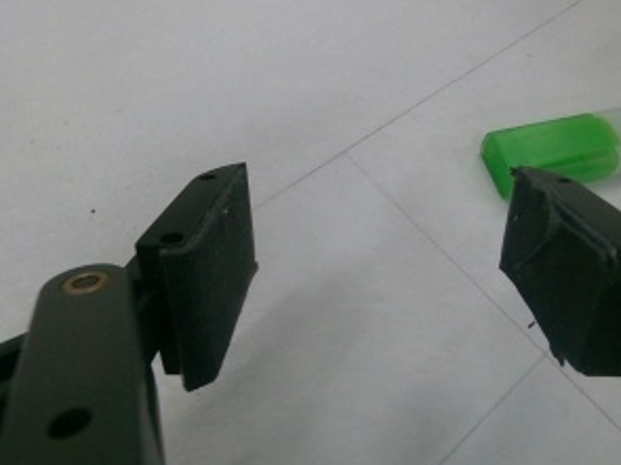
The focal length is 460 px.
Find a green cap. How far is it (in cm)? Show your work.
Pixel: (565, 146)
Edges: (486, 167), (618, 140)
Size in the image = √((618 - 486)² + (167 - 140)²) = 135 px
Real size ≈ 4.4 cm
Depth = focal length × real size / size in the image = 460 × 4.4 / 135 = 15.0 cm
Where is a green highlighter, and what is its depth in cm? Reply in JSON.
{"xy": [592, 146], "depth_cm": 15.0}
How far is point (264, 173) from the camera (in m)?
0.16
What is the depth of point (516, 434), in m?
0.12
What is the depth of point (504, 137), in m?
0.15
